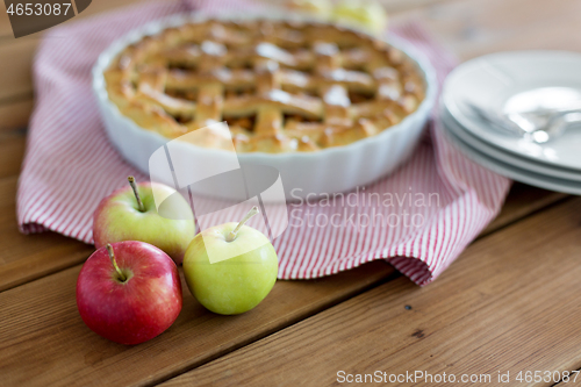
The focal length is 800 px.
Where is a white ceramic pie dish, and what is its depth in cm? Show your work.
Position in the image: (288, 164)
Edge pixels: (98, 104), (411, 150)
Size in pixels = √((411 - 98)² + (150 - 104)²) = 316 px
Actual size ≈ 25.6 cm
Distance from the camera = focal length × actual size / size in pixels = 800 × 25.6 / 316 = 64.8 cm
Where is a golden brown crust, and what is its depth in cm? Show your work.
Position in the image: (265, 83)
Edge pixels: (105, 78), (423, 90)
Size in pixels = √((423 - 105)² + (90 - 78)²) = 318 px
Actual size ≈ 28.9 cm
Distance from the camera = focal length × actual size / size in pixels = 800 × 28.9 / 318 = 72.7 cm
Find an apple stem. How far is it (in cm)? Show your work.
Position in the image: (241, 224)
Edge pixels: (227, 241), (257, 207)
Size in pixels = √((257 - 227)² + (241 - 207)²) = 45 px
Actual size ≈ 2.9 cm
Distance from the camera = focal length × actual size / size in pixels = 800 × 2.9 / 45 = 51.6 cm
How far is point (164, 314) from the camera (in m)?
0.49
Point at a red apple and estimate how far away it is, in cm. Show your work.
Position in the image: (129, 292)
Edge pixels: (77, 295), (180, 288)
Size in pixels = √((180 - 77)² + (295 - 288)²) = 103 px
Actual size ≈ 6.4 cm
Distance from the camera = focal length × actual size / size in pixels = 800 × 6.4 / 103 = 49.7 cm
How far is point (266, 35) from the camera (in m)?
0.80
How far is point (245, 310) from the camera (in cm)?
52.6
